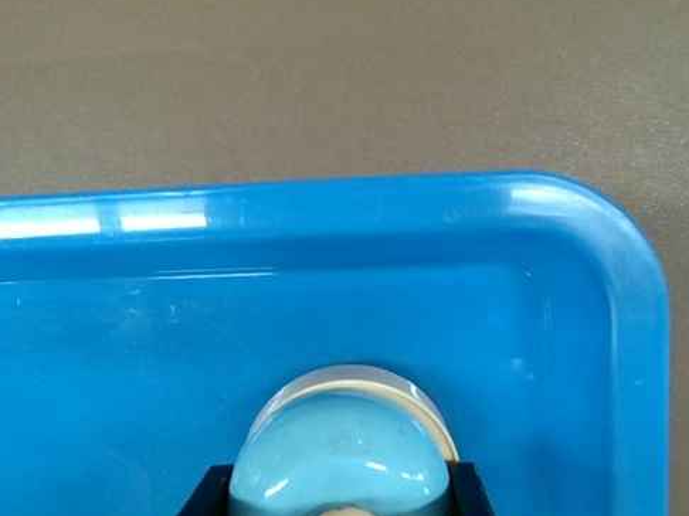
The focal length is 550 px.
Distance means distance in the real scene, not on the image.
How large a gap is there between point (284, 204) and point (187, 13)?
0.077 m

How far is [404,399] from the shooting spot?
14.9cm

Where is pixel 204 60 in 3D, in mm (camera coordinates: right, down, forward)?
(-42, -60, 172)

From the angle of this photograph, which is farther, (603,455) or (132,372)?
(132,372)

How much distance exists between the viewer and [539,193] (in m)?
0.129

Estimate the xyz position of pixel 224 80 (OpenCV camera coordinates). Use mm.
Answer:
(-36, -54, 172)

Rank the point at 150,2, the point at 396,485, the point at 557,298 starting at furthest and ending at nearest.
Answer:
the point at 150,2 > the point at 557,298 > the point at 396,485

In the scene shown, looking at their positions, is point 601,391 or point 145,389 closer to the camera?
point 601,391

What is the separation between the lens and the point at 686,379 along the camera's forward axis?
0.155 metres

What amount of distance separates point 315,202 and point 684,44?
0.115m

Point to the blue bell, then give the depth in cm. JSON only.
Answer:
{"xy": [340, 506], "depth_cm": 12.2}

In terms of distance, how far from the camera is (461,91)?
16.2 cm

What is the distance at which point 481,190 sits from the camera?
0.131 metres

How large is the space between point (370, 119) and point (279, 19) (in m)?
0.041

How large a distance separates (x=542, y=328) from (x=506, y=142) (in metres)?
0.056

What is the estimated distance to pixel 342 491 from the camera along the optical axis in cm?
12.3

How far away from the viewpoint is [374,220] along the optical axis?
0.443 feet

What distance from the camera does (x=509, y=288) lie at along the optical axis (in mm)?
159
